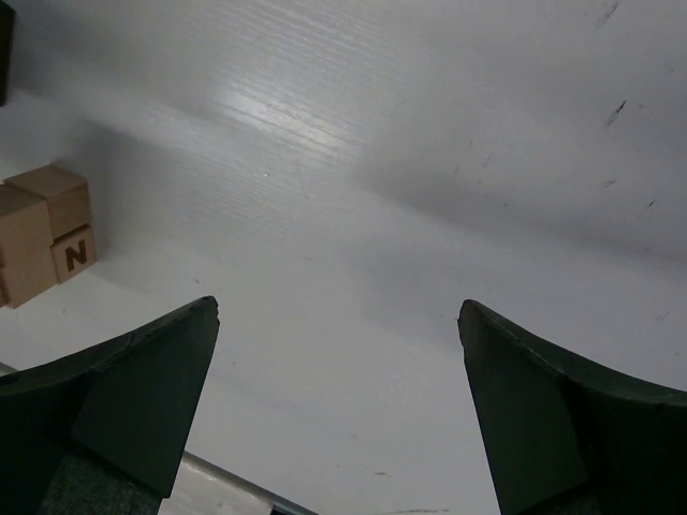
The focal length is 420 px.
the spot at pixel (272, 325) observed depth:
27.1 cm
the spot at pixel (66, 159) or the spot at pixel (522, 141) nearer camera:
the spot at pixel (522, 141)
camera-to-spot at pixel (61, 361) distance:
9.1 cm
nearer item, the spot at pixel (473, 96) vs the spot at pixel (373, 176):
the spot at pixel (473, 96)
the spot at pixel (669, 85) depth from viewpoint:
15.7 cm
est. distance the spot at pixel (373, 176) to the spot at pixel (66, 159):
19.0 cm
